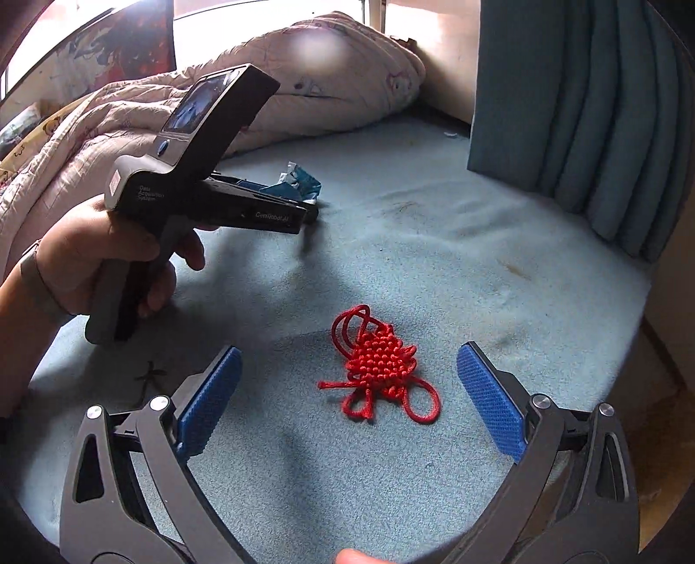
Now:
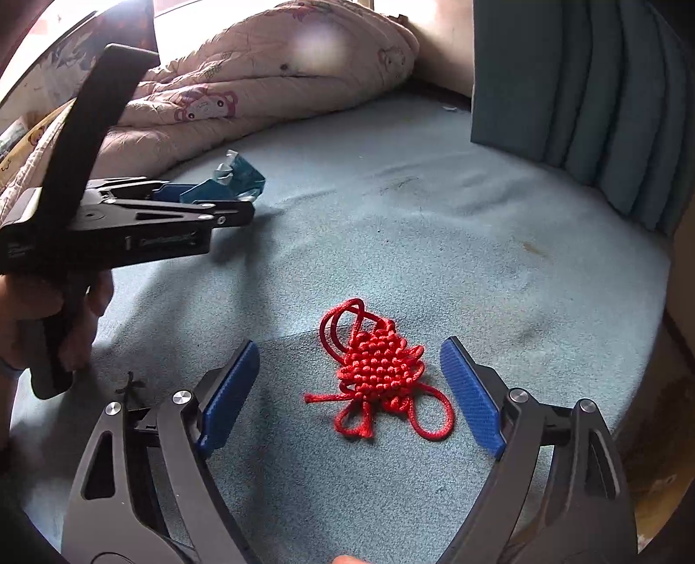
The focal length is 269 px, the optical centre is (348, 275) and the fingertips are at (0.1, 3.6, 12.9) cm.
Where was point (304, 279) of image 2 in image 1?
[316, 287]
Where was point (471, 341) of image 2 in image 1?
[456, 345]
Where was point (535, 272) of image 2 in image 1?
[516, 291]
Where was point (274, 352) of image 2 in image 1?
[291, 348]
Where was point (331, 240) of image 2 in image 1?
[339, 255]
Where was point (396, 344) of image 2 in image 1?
[394, 343]
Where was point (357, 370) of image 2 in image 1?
[362, 363]
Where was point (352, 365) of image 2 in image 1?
[358, 358]
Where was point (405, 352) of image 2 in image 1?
[401, 351]
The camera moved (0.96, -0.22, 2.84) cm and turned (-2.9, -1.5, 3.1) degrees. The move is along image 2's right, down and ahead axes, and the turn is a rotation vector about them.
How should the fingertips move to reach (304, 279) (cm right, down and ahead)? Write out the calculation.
In image 1: (316, 287)
Lens distortion: small
With the camera's turn undone = (316, 287) rotated by (2.9, 1.5, -3.1) degrees = (323, 275)
Parallax in x = 323 - 304 = 19 px
Pixels from centre = 323 - 348 = -25 px
Depth = (focal length * move right - pixels from centre * move ahead) / parallax = (269 * 0.96 - (-25) * 2.84) / 19 = (258.24 - (-71)) / 19 = 329.24 / 19 = 17.3 cm
Right of the camera = (x - centre x) * depth / focal length = (304 - 348) * 17.3 / 269 = -2.8 cm
Down from the camera = (y - centre y) * depth / focal length = (279 - 275) * 17.3 / 269 = 0.3 cm
Offset = (right, down, depth) - fingertips = (-2.8, 0.3, 17.3) - (0.1, 3.6, 12.9) = (-2.9, -3.3, 4.4) cm
Between the fingers? no
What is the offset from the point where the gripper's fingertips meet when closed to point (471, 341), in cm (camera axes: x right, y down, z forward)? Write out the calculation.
In image 1: (456, 345)
Lens distortion: large, but it has little effect on this depth
With the camera's turn undone = (456, 345) rotated by (2.9, 1.5, -3.1) degrees = (466, 325)
Parallax in y = 325 - 341 = -16 px
Pixels from centre = 325 - 275 = 50 px
Depth = (focal length * move down - pixels from centre * move ahead) / parallax = (269 * (-0.22) - 50 * 2.84) / (-16) = (-59.18 - 142) / (-16) = -201.18 / (-16) = 12.6 cm
Right of the camera: about 6.4 cm
Down from the camera: about 3.4 cm
Offset = (right, down, depth) - fingertips = (6.4, 3.4, 12.6) - (0.1, 3.6, 12.9) = (6.3, -0.2, -0.3) cm
Between the fingers? no
